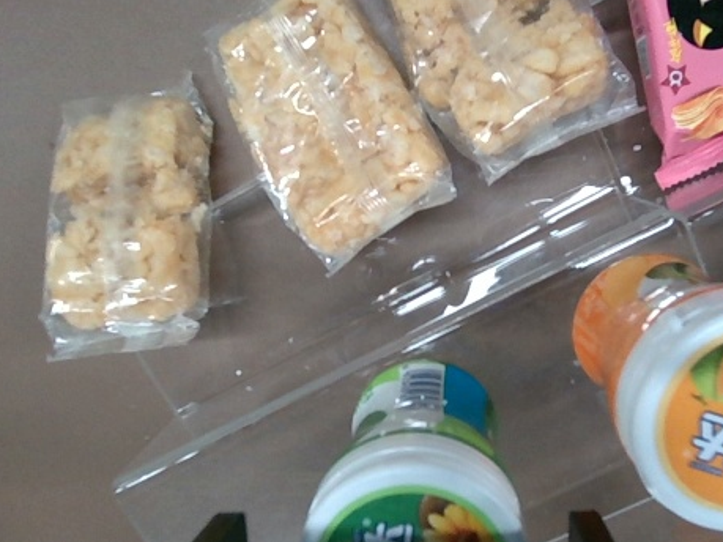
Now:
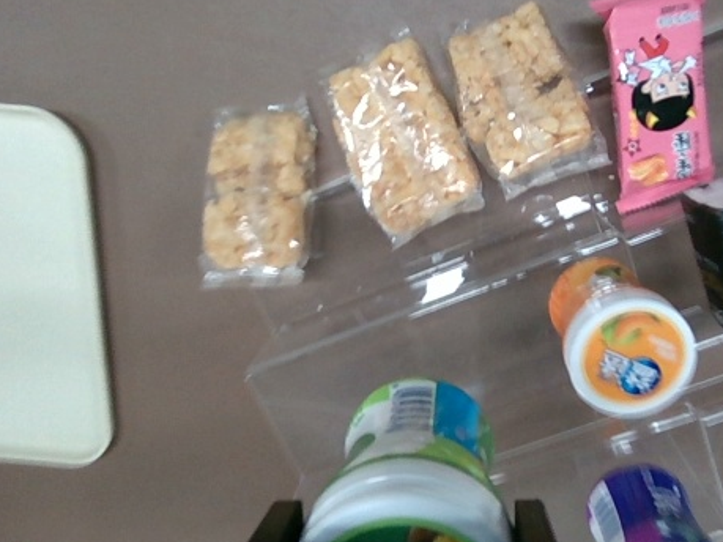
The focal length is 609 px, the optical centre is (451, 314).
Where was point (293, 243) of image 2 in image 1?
[175, 281]
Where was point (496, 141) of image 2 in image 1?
[465, 95]
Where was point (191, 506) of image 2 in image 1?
out of view
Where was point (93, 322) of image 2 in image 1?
out of view
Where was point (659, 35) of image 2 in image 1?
out of view
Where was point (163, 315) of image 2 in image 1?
[30, 403]
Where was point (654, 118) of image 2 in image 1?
[705, 30]
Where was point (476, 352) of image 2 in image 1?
hidden
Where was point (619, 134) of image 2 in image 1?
[653, 64]
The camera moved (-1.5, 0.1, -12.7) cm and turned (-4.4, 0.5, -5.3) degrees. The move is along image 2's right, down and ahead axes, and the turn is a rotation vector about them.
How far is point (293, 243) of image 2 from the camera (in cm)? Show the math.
In image 1: (175, 281)
Lens distortion: small
Corrected for the turn = (175, 281) rotated by (4.4, -0.5, 5.3) degrees = (173, 208)
Disparity in x = 173 - 293 = -120 px
Pixels from centre = 173 - 451 = -278 px
Depth = (focal length × move right - pixels from centre × move ahead) / disparity = (609 × (-1.5) - (-278) × (-12.7)) / (-120) = (-913.5 - 3530.6) / (-120) = -4444.1 / (-120) = 37.0 cm
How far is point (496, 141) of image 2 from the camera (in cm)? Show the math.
In image 1: (465, 95)
Lens distortion: small
Corrected for the turn = (465, 95) rotated by (4.4, -0.5, 5.3) degrees = (483, 43)
Disparity in y = 43 - 141 = -98 px
Pixels from centre = 43 - 314 = -271 px
Depth = (focal length × move down - pixels from centre × move ahead) / disparity = (609 × 0.1 - (-271) × (-12.7)) / (-98) = (60.9 - 3441.7) / (-98) = -3380.8 / (-98) = 34.5 cm
